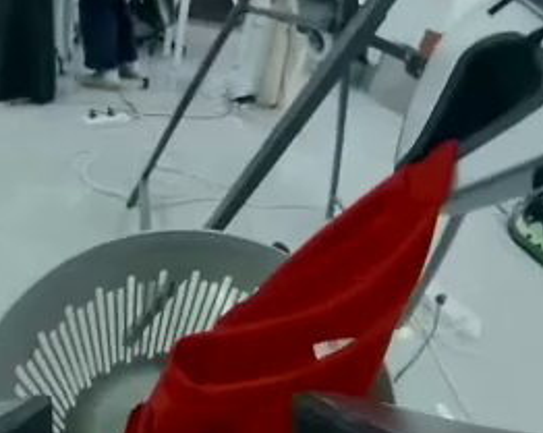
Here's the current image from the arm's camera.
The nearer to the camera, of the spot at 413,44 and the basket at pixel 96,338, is the basket at pixel 96,338.
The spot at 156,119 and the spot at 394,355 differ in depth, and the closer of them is the spot at 394,355.
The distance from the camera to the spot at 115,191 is 83.9cm.
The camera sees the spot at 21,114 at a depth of 109.5cm.
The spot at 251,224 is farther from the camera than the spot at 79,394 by 56.2cm.
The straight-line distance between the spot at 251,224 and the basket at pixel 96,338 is 61.0cm.
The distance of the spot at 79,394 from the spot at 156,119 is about 131.7cm.
